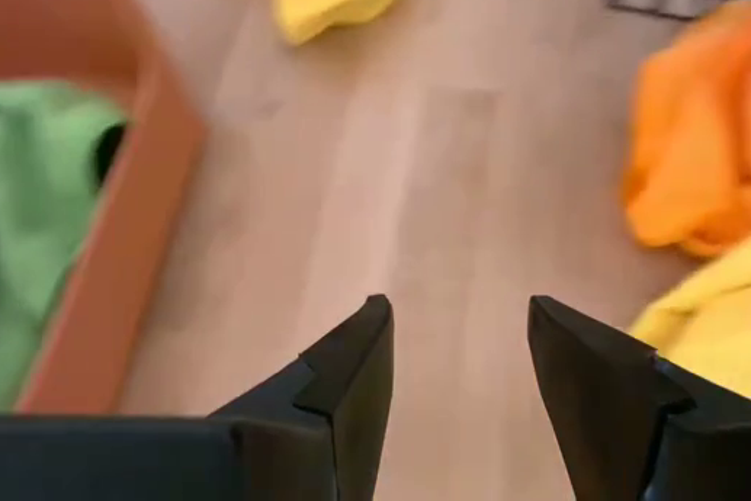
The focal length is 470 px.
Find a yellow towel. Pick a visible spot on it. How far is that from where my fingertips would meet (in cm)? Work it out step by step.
Where the fingertips would meet: pixel (461, 327), depth ≈ 11.0 cm
Yellow towel: pixel (318, 2), depth ≈ 29.1 cm
Forward = object depth - fingertip depth = 29.1 - 11.0 = 18.1 cm
Right of the fingertips ≈ -7.2 cm
Down from the fingertips ≈ -17.0 cm
Distance = sqrt(forward^2 + right^2 + down^2) = sqrt(18.1^2 + (-7.2)^2 + (-17.0)^2) = 25.9 cm
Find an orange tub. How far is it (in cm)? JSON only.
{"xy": [38, 28], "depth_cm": 28.7}
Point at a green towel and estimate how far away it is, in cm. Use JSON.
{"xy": [28, 125], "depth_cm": 23.2}
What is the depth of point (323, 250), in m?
0.281
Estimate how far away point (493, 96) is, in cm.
31.1
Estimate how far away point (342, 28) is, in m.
0.335
